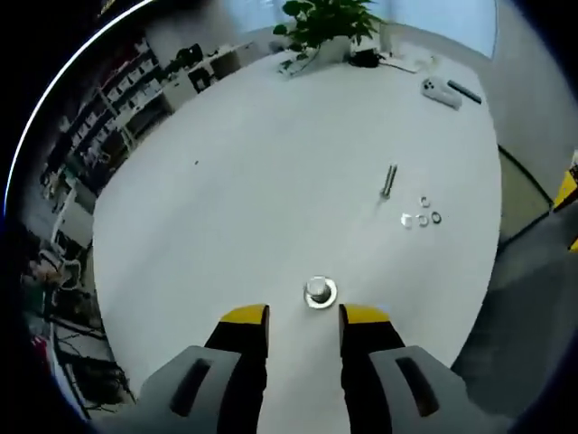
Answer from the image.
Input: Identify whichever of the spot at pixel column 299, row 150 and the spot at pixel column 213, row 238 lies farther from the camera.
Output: spot at pixel column 299, row 150
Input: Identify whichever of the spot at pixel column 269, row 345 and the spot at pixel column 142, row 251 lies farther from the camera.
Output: spot at pixel column 142, row 251
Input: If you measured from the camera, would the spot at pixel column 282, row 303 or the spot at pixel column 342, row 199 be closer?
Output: spot at pixel column 282, row 303
